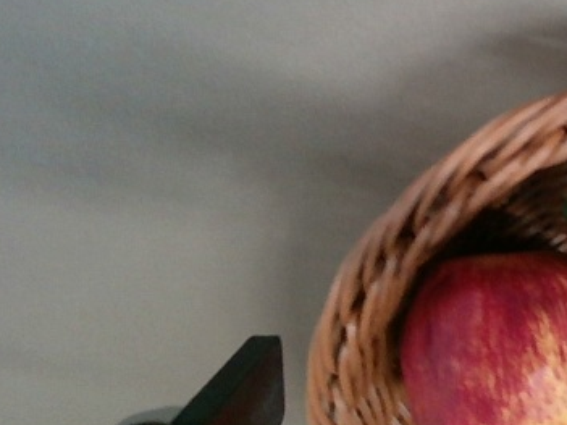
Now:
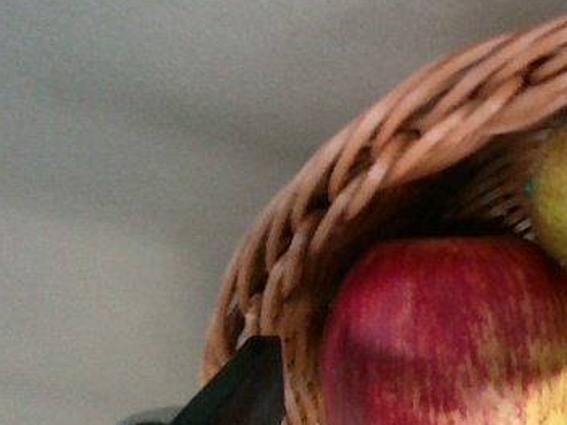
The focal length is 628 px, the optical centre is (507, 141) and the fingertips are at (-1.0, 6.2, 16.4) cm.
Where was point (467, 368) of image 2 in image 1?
[530, 357]
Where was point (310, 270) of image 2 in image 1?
[399, 287]
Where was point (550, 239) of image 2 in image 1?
out of view
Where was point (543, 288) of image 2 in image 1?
out of view
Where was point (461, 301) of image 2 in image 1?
[521, 305]
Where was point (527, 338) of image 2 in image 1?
out of view
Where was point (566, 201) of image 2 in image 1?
out of view
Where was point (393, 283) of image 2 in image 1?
[464, 294]
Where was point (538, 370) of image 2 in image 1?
out of view
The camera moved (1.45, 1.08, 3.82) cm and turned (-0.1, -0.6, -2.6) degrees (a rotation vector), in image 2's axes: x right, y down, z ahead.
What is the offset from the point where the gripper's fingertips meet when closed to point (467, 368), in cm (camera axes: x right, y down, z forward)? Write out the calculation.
Match in image 1: (530, 357)
Lens distortion: small
Corrected for the turn = (530, 357) rotated by (0.1, 0.6, 2.6) degrees = (527, 357)
Disparity in x = 527 - 467 = 60 px
Pixels from centre = 527 - 507 = 20 px
Depth = (focal length * move right - pixels from centre * move ahead) / disparity = (628 * 1.45 - 20 * 3.82) / 60 = (910.6 - 76.4) / 60 = 834.2 / 60 = 13.9 cm
Right of the camera = (x - centre x) * depth / focal length = (467 - 507) * 13.9 / 628 = -0.9 cm
Down from the camera = (y - centre y) * depth / focal length = (368 - 141) * 13.9 / 628 = 5.0 cm
From the fingertips = (right, down, depth) - fingertips = (-0.9, 5.0, 13.9) - (-1.0, 6.2, 16.4) = (0.1, -1.2, -2.5) cm
Between the fingers? maybe
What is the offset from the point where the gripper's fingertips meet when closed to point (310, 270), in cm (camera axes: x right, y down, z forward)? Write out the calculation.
Match in image 1: (399, 287)
Lens distortion: small
Corrected for the turn = (399, 287) rotated by (0.1, 0.6, 2.6) degrees = (399, 281)
Disparity in x = 399 - 310 = 89 px
Pixels from centre = 399 - 507 = -108 px
Depth = (focal length * move right - pixels from centre * move ahead) / disparity = (628 * 1.45 - (-108) * 3.82) / 89 = (910.6 - (-412.56)) / 89 = 1323.16 / 89 = 14.9 cm
Right of the camera = (x - centre x) * depth / focal length = (310 - 507) * 14.9 / 628 = -4.7 cm
Down from the camera = (y - centre y) * depth / focal length = (270 - 141) * 14.9 / 628 = 3.1 cm
From the fingertips = (right, down, depth) - fingertips = (-4.7, 3.1, 14.9) - (-1.0, 6.2, 16.4) = (-3.7, -3.1, -1.5) cm
Between the fingers? no
